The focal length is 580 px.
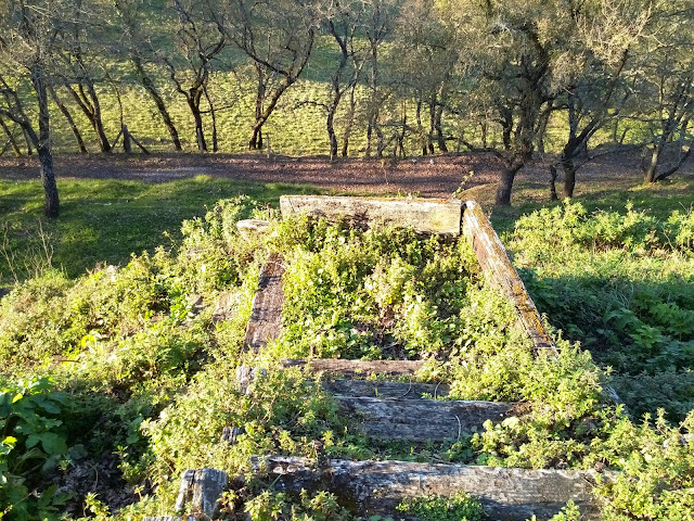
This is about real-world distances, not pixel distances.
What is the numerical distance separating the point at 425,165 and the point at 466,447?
24.2m

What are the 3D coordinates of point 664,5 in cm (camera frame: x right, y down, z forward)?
(936, -751, 1712)

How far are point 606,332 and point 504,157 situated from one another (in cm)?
1450

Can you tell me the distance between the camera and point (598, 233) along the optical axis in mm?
10477

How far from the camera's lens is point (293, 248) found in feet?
24.0

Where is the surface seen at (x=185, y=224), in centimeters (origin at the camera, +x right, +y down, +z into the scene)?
(-247, -56, 890)

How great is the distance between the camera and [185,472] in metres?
3.18

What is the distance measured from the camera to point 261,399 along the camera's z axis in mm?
3916

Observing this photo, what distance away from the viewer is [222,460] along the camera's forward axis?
336 centimetres

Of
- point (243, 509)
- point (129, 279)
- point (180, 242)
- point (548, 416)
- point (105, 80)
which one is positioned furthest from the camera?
point (105, 80)

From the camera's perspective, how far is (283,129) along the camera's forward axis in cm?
3117

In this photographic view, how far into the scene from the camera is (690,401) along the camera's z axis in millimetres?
4879

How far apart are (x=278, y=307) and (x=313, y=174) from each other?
19.8 m

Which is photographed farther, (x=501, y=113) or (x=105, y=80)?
(x=105, y=80)

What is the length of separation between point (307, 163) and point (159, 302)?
1975cm

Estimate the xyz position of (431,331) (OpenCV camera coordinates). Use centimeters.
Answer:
(82, 70, 570)

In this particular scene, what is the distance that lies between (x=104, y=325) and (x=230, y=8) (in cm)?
2135

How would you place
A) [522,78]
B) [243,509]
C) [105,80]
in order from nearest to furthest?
[243,509]
[522,78]
[105,80]

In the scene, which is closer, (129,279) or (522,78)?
(129,279)

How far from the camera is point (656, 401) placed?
4.77 metres

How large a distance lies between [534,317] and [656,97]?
70.3ft

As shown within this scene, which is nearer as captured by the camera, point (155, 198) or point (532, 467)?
point (532, 467)

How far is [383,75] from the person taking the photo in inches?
1006
